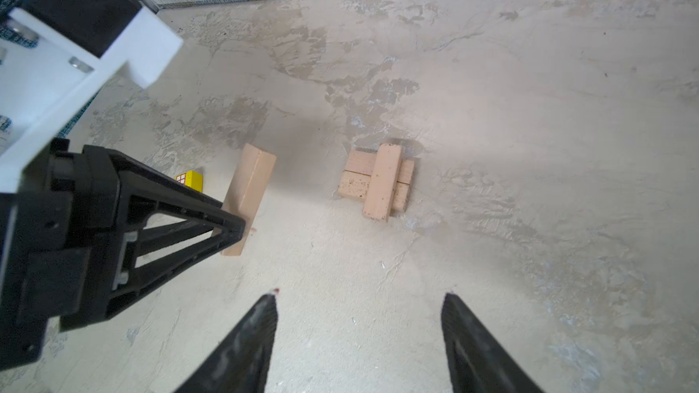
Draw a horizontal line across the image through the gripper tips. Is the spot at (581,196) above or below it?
above

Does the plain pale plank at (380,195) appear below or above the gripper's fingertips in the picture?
above

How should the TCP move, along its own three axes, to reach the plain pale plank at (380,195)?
right by 2.3 centimeters, down by 5.4 centimeters, forward by 15.5 centimeters

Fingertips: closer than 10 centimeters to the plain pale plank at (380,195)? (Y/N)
N

